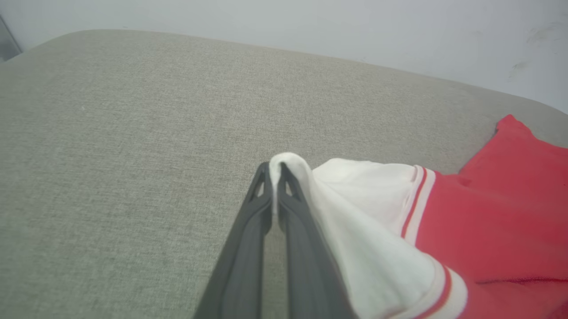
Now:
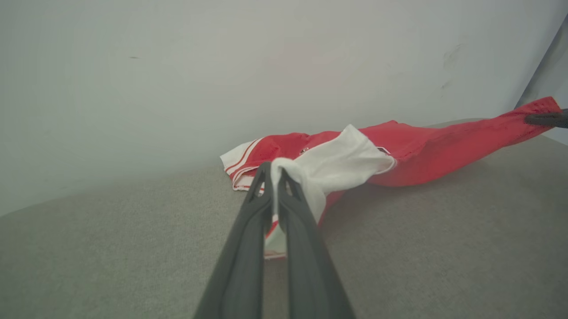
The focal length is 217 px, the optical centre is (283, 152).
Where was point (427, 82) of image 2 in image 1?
[503, 50]
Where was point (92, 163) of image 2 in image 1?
[167, 21]
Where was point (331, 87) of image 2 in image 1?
[402, 16]
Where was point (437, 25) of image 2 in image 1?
out of view
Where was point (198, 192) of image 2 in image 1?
[256, 51]
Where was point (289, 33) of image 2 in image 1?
out of view
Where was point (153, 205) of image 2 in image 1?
[218, 47]
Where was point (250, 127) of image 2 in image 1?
[309, 32]
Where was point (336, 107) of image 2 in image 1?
[398, 41]
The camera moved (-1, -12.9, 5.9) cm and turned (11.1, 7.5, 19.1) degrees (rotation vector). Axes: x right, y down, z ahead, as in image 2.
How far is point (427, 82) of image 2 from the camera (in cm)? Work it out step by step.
In image 1: (503, 50)
Lens distortion: too large to triangulate
Depth by eye ≈ 65.4 cm
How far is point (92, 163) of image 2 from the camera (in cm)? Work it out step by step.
In image 1: (167, 21)
Lens distortion: too large to triangulate
Depth by eye ≈ 47.2 cm
